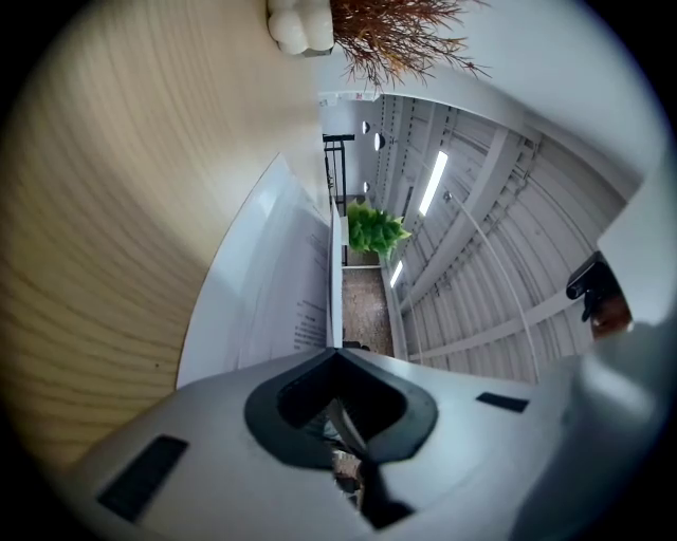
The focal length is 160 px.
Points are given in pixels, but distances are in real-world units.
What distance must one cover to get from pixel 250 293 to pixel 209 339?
4.5 centimetres

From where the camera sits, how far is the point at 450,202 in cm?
260.5

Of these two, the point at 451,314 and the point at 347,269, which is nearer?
the point at 451,314

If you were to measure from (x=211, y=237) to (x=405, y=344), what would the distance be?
4.89 meters

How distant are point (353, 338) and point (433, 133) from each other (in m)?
5.35

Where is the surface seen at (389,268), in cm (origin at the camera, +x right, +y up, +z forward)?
(162.2, 2.5, 482.9)

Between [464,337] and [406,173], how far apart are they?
4.38 metres

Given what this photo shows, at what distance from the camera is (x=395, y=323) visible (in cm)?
435.3

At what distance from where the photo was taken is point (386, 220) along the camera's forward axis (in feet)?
1.66

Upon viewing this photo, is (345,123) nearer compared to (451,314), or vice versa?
(451,314)

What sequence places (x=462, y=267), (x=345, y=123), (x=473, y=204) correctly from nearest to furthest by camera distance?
1. (x=473, y=204)
2. (x=462, y=267)
3. (x=345, y=123)

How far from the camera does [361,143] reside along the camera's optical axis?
4.32 metres

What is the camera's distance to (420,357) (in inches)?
124.95

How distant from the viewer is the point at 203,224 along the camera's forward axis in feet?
0.25

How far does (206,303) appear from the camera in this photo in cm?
7.4

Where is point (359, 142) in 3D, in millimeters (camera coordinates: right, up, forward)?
(689, 4114, 4307)

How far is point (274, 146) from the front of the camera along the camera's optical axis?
0.536ft
